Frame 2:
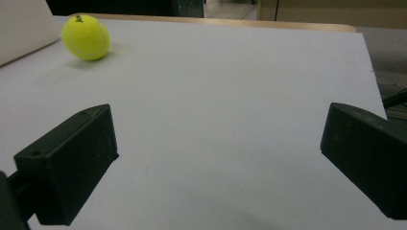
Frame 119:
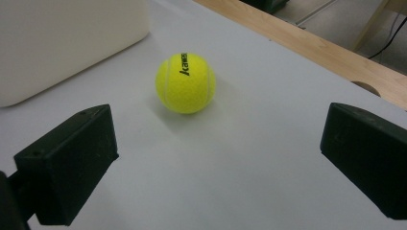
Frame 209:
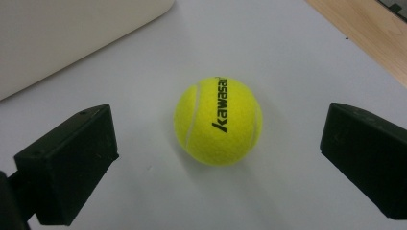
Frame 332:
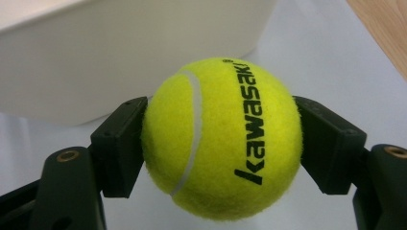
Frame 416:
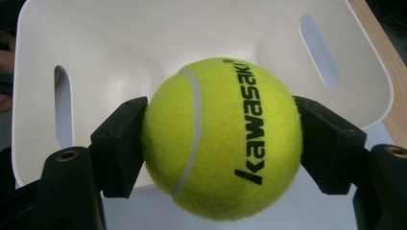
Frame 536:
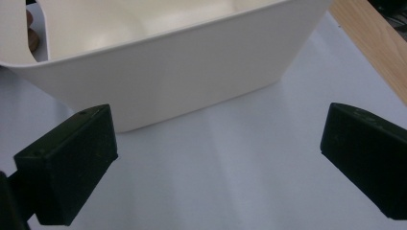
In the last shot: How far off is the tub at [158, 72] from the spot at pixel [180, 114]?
About 9.7 cm
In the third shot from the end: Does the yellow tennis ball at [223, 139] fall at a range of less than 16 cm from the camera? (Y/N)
Y
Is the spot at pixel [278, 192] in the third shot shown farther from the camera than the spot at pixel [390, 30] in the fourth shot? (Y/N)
N
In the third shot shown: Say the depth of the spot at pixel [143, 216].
About 17.0 cm
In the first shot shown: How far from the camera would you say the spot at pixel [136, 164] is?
About 17.4 cm
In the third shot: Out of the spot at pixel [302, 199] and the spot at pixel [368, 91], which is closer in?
The spot at pixel [302, 199]
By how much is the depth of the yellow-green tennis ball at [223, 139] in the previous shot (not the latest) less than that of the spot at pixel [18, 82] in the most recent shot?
21.1 cm
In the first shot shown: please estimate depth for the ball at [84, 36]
About 30.0 cm
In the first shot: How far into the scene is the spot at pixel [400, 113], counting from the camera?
About 124.5 cm
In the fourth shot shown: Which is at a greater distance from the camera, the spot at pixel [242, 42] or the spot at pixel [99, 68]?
The spot at pixel [242, 42]
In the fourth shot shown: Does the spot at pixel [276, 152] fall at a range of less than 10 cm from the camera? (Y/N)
Y
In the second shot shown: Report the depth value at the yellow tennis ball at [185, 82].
About 20.4 cm
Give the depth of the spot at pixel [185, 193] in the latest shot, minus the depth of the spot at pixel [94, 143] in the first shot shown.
15.0 cm
